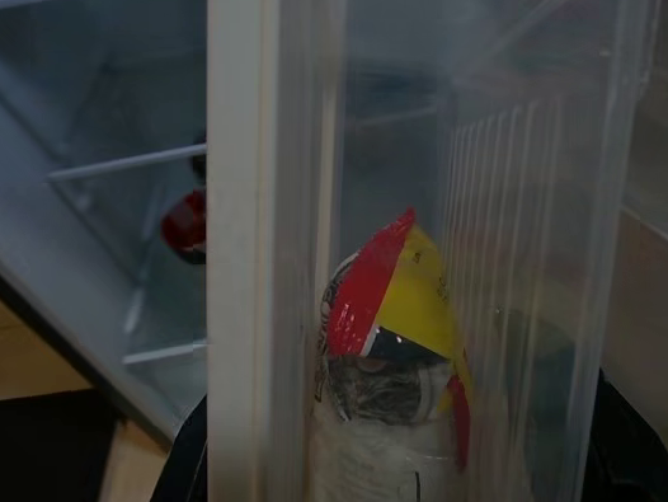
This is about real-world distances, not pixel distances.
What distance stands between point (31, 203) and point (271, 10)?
1.991 ft

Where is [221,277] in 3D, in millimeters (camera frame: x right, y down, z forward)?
(-13, 3, 63)

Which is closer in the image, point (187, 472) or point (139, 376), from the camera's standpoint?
point (187, 472)

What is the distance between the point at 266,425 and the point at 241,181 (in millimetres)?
30

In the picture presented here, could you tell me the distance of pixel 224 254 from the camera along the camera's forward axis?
63mm

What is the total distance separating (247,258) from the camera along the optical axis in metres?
0.063

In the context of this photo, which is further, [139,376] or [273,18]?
[139,376]

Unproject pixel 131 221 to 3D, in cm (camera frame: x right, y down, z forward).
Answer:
(-29.6, -4.4, 76.7)

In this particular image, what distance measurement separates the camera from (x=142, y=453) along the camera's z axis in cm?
90.2

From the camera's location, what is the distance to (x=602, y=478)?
6.6 centimetres

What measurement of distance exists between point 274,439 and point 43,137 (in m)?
0.652

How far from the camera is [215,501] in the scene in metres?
0.066

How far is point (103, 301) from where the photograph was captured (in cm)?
66.6

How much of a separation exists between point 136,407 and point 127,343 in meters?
0.109

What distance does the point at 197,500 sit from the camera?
0.235ft

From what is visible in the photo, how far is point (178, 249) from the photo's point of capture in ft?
2.295
